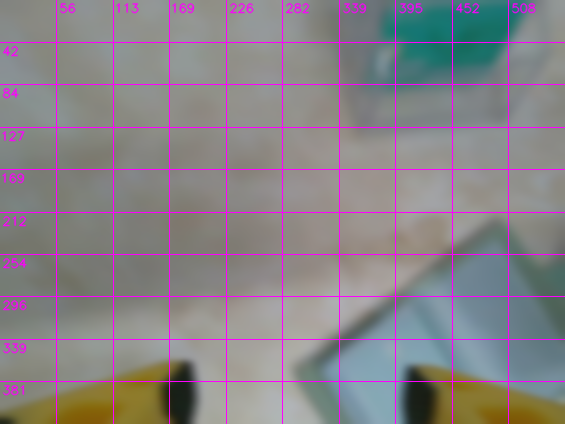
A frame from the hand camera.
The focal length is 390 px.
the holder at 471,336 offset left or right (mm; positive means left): -99
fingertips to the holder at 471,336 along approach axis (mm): 106
